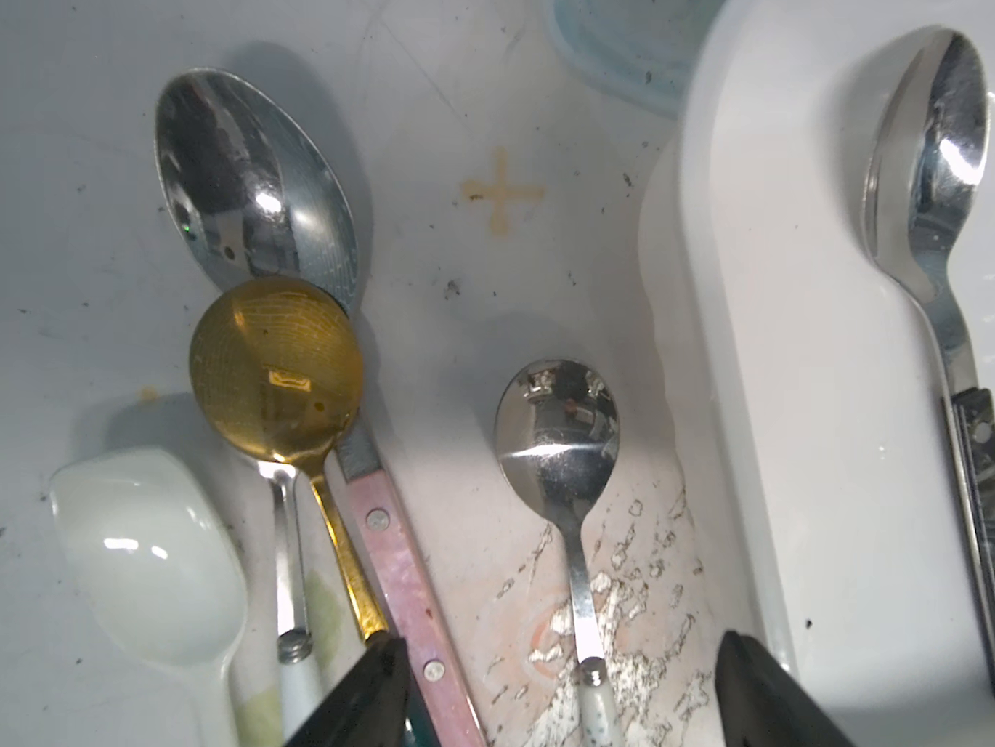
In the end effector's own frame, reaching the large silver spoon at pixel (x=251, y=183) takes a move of 7.3 centimeters to the left, 7.1 centimeters up and 5.6 centimeters forward.
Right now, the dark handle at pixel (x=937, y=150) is 14.2 centimeters from the gripper tips.
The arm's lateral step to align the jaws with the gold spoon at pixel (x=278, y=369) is 7.3 centimeters to the left.
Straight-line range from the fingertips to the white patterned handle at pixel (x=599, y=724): 8.4 centimeters.
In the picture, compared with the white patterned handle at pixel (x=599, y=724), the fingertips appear higher.
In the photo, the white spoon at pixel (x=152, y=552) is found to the left of the gripper.
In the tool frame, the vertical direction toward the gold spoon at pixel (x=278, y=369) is up.
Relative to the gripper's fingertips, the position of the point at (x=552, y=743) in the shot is lower.
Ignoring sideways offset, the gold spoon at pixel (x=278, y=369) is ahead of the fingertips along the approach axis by 4.7 centimeters.
